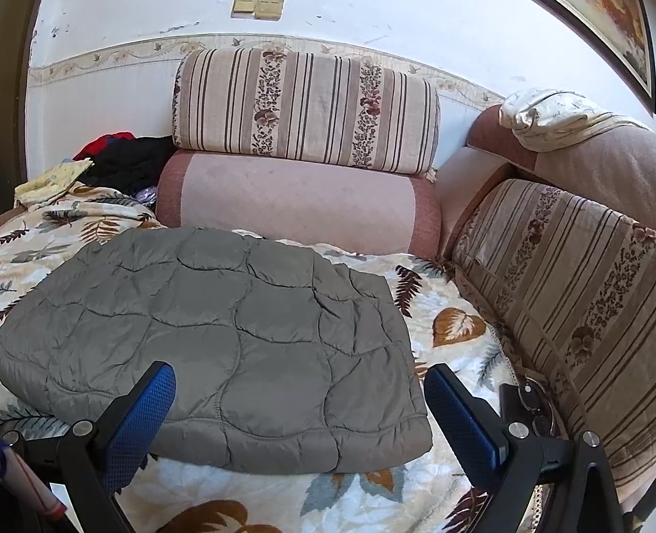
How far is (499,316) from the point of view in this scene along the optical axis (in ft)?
1.938

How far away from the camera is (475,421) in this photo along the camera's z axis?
74 millimetres

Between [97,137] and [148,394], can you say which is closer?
[148,394]

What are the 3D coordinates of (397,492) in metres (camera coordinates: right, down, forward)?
(0.081, 0.240, 0.253)

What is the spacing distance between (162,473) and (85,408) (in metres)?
0.101

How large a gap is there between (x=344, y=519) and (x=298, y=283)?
29.1 cm

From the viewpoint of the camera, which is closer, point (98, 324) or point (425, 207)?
point (98, 324)

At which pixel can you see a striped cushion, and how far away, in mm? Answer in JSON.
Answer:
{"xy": [305, 105], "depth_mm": 738}

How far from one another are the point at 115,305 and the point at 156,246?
118mm

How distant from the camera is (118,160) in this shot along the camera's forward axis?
0.772 m

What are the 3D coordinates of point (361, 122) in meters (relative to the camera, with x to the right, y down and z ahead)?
(0.098, -0.400, 0.773)

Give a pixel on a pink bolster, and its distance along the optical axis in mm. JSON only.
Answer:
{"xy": [295, 199], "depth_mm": 758}

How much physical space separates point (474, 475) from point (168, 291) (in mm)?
333

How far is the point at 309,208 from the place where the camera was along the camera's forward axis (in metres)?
0.763

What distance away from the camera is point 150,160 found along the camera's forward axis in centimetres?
79.3

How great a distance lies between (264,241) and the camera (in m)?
0.423

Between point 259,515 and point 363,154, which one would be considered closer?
point 259,515

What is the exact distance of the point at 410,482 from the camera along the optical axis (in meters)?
0.263

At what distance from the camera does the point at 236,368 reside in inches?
10.28
